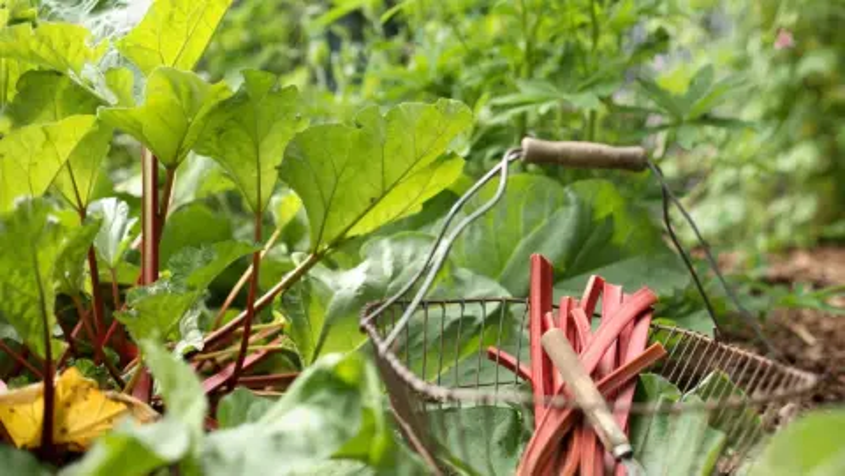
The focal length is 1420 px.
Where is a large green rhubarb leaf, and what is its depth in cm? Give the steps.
Pixel: (565, 237)
Edge pixels: (469, 226), (676, 258)
Size in the image = √((676 − 469)² + (258 − 226)²) = 209 px
Physical size ≈ 23.2 cm
Distance = focal length × physical size / size in the image = 1420 × 23.2 / 209 = 157.6 cm
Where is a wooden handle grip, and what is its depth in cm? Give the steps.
Pixel: (587, 394)
Edge pixels: (548, 332), (625, 457)
Size in the image = √((625 − 548)² + (457 − 332)²) = 147 px
Physical size ≈ 11.4 cm
Distance = focal length × physical size / size in the image = 1420 × 11.4 / 147 = 110.1 cm
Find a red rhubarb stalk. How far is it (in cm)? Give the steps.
Pixel: (536, 332)
Edge pixels: (536, 427), (539, 254)
Size in the image = √((539 − 536)² + (427 − 254)²) = 173 px
Physical size ≈ 14.6 cm
Distance = focal length × physical size / size in the image = 1420 × 14.6 / 173 = 119.8 cm
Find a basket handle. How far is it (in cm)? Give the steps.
Pixel: (583, 156)
Edge pixels: (523, 150), (645, 159)
Size in the image = √((645 − 523)² + (159 − 150)²) = 122 px
Physical size ≈ 10.6 cm
Distance = focal length × physical size / size in the image = 1420 × 10.6 / 122 = 123.4 cm
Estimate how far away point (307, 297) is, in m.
1.228
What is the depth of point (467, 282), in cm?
137.5
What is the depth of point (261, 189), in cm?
124.9
